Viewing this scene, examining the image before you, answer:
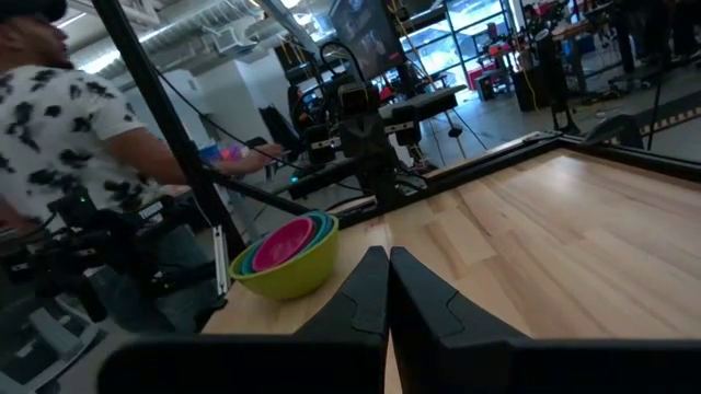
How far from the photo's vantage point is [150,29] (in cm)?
399.5

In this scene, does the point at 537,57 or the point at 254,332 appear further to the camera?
the point at 537,57

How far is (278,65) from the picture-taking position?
504.0 cm

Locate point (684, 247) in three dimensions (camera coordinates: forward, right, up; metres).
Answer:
(0.339, 0.318, -0.047)

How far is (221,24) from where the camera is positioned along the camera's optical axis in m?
4.34

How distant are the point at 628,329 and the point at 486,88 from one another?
497.0cm

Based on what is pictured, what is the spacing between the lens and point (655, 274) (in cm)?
32.4

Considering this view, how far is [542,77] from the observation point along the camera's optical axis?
3.82 m

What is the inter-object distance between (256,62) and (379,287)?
17.899 ft

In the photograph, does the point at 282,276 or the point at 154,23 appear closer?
the point at 282,276

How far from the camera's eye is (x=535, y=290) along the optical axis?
0.37 m

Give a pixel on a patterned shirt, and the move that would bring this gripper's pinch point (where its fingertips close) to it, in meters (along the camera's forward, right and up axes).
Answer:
(66, 122), offset (0.716, -0.679, 0.198)

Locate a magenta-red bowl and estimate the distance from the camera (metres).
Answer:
(282, 241), 0.590 metres

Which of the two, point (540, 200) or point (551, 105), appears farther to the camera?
point (551, 105)

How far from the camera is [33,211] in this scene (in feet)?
2.76

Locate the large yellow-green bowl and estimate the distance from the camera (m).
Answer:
(294, 275), 0.503 m

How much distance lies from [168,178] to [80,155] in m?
0.20

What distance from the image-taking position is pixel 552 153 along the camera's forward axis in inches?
27.72

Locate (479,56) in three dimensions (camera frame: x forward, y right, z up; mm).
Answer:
(4578, 1632, 1836)

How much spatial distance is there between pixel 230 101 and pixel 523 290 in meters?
5.17
